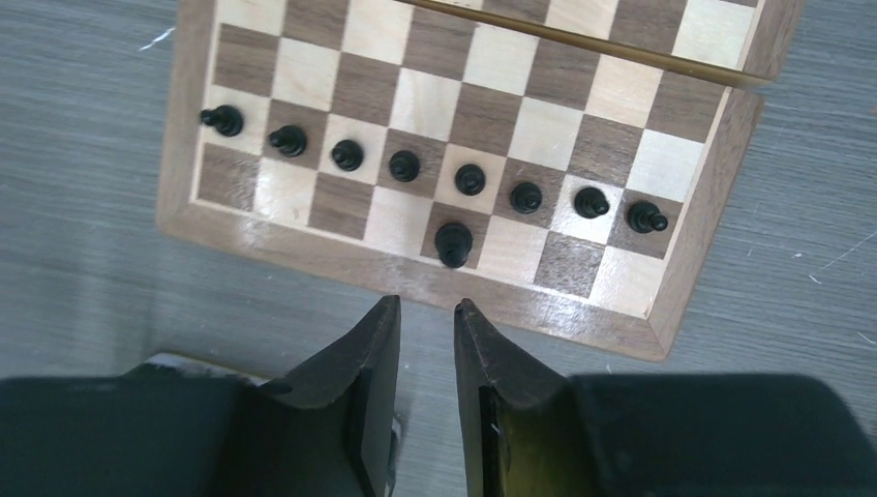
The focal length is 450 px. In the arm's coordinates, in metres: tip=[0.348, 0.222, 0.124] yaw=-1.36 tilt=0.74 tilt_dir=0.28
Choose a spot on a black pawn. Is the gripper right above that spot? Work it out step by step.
Black pawn: at (223, 118)
Where the gripper would land: (436, 265)
Offset right in the picture ≈ -0.104 m
Offset up in the picture ≈ 0.074 m
Picture right, in the arm's axes = (cos(yaw), sin(yaw)) = (cos(-1.36), sin(-1.36)) = (0.209, -0.978)
Picture up, in the arm's axes = (-sin(yaw), cos(yaw)) = (0.978, 0.209)
Move = offset right × picture right + offset up × picture up = -0.104 × (0.209, -0.978) + 0.074 × (0.978, 0.209) = (0.051, 0.117) m
Goal = tip + move = (0.348, 0.222) + (0.051, 0.117) = (0.399, 0.339) m
Distance to move = √(0.051² + 0.117²) = 0.128 m
Lined up (within 0.02 m)? 0.128 ≥ 0.02, so no
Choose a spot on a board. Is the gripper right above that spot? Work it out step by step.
Board: at (394, 77)
Where the gripper would land: (436, 265)
Offset right in the picture ≈ -0.021 m
Offset up in the picture ≈ 0.094 m
Picture right, in the arm's axes = (cos(yaw), sin(yaw)) = (cos(-1.36), sin(-1.36)) = (0.209, -0.978)
Picture up, in the arm's axes = (-sin(yaw), cos(yaw)) = (0.978, 0.209)
Move = offset right × picture right + offset up × picture up = -0.021 × (0.209, -0.978) + 0.094 × (0.978, 0.209) = (0.088, 0.040) m
Goal = tip + move = (0.348, 0.222) + (0.088, 0.040) = (0.436, 0.262) m
Distance to move = √(0.088² + 0.040²) = 0.097 m
Lined up (within 0.02 m)? 0.097 ≥ 0.02, so no
